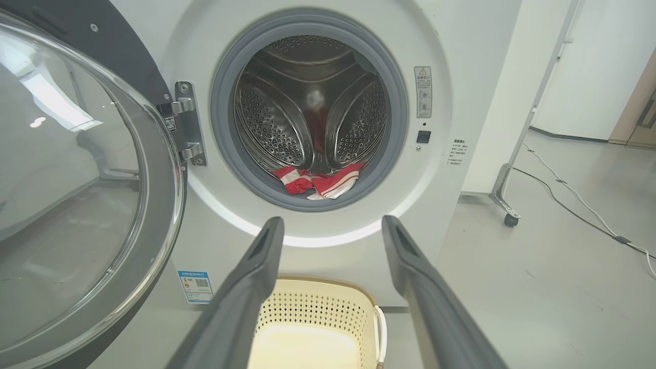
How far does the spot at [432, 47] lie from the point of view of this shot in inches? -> 14.0 inches.
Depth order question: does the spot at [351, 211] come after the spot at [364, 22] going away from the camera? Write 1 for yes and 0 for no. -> 1
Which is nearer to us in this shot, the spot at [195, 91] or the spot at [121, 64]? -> The spot at [121, 64].
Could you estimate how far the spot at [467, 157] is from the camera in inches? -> 16.7 inches.
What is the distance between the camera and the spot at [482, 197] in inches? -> 47.2 inches.
